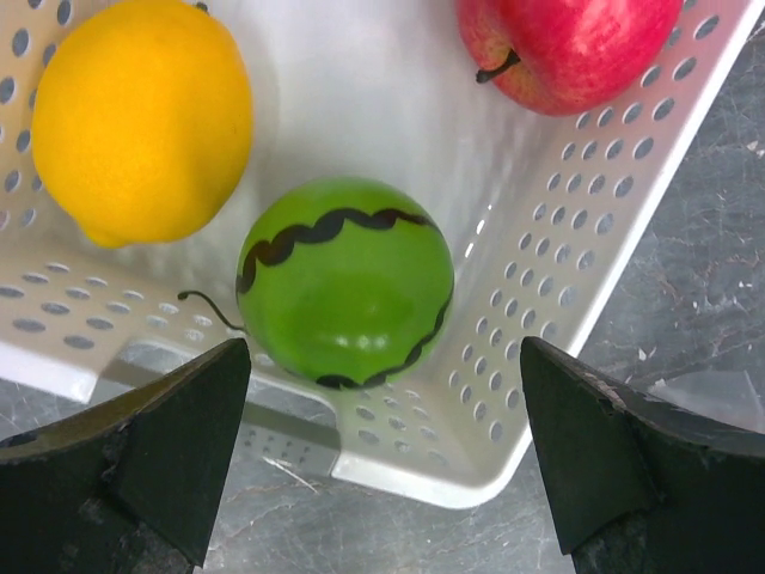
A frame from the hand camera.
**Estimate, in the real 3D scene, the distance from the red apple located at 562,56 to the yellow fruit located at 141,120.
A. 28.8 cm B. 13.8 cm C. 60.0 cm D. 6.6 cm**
B

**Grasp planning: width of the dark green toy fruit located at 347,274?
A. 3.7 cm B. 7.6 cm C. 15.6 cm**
B

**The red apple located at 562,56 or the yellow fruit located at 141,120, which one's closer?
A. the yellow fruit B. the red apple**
A

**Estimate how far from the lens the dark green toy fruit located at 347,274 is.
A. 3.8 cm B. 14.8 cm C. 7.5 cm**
B

